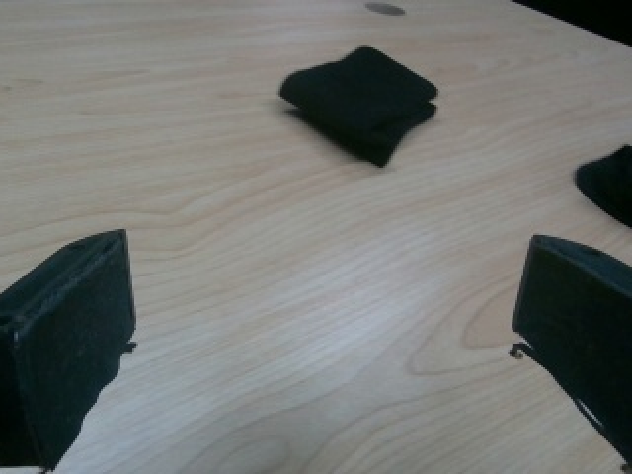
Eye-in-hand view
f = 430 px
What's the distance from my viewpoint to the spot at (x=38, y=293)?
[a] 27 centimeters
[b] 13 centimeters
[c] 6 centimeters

c

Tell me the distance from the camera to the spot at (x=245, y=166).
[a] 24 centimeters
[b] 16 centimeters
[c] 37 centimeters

a

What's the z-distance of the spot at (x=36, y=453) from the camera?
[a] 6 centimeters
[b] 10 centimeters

a

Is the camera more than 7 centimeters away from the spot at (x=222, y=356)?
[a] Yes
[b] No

a

